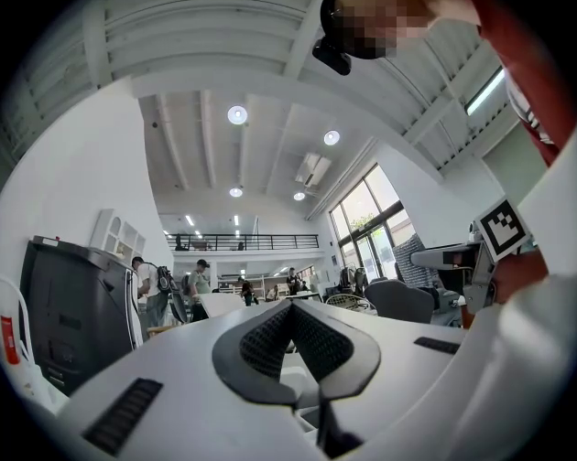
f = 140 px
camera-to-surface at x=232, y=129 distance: 3.81 m
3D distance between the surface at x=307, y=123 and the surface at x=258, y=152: 1.96 m
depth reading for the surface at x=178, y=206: 5.00 m
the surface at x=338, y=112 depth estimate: 1.08 m
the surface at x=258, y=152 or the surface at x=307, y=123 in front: The surface at x=307, y=123
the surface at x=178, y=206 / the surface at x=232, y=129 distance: 3.85 m
